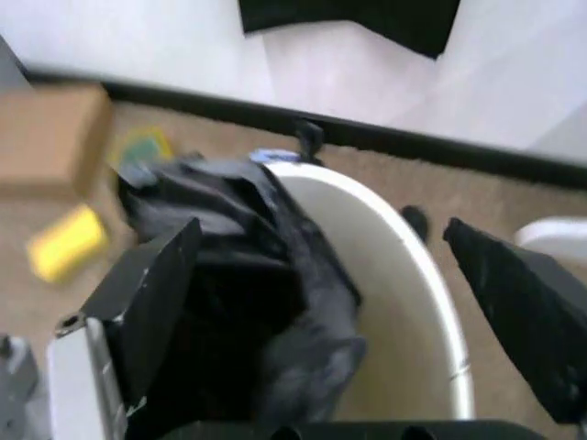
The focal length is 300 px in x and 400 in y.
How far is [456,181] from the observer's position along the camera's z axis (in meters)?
0.589

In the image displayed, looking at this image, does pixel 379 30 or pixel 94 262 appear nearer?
pixel 379 30

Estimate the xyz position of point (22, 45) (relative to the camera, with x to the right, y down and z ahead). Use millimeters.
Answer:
(-630, -309, 692)

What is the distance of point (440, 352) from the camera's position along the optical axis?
9.21 inches

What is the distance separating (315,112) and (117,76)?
0.461 metres

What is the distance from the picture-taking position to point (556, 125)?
0.492 metres

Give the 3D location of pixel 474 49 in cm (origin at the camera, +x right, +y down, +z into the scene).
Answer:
(27.8, -19.6, 44.6)

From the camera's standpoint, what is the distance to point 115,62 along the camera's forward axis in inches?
25.70

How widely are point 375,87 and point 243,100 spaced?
0.891 ft

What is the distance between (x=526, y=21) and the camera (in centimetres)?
40.6

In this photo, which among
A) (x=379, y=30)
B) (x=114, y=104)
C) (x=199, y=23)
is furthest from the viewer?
(x=114, y=104)

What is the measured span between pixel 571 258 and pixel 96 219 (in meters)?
0.860

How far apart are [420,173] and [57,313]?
2.316 feet

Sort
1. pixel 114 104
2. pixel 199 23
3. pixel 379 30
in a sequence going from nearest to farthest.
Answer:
pixel 379 30 → pixel 199 23 → pixel 114 104

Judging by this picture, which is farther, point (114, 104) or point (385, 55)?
point (114, 104)

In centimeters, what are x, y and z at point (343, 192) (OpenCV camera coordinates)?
(4.9, -2.1, 27.8)

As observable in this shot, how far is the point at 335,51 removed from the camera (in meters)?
0.508

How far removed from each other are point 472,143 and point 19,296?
86.5 centimetres

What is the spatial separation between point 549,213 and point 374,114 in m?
0.355

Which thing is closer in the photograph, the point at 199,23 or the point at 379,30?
the point at 379,30

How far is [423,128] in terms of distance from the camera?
566mm

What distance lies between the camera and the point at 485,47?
1.445ft

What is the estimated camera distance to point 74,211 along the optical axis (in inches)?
23.75
